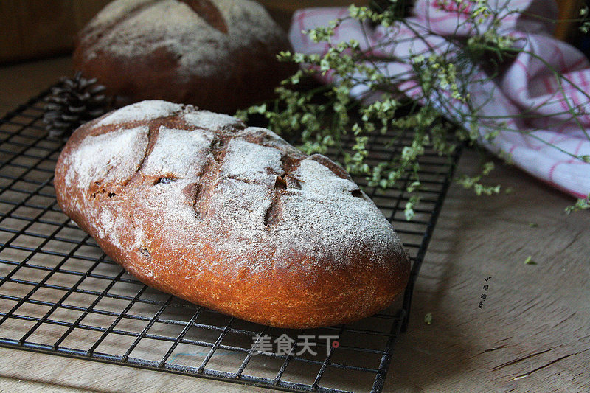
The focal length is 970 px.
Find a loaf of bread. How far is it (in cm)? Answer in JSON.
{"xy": [228, 215], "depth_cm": 54.6}
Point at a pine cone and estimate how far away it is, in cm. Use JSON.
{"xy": [74, 105], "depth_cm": 73.8}
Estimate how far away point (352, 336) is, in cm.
56.0
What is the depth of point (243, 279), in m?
0.529
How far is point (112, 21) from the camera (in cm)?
78.2
